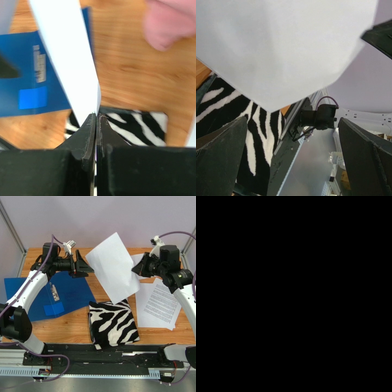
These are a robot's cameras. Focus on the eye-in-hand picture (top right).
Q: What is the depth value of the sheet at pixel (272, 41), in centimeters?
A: about 22.0 cm
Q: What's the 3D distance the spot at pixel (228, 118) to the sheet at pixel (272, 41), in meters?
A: about 0.203 m
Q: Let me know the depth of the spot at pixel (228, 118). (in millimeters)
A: about 352 mm
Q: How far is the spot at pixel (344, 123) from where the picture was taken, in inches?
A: about 5.2 in
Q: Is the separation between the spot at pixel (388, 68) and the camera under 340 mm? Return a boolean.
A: false
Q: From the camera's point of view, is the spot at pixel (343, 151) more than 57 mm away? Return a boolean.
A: true
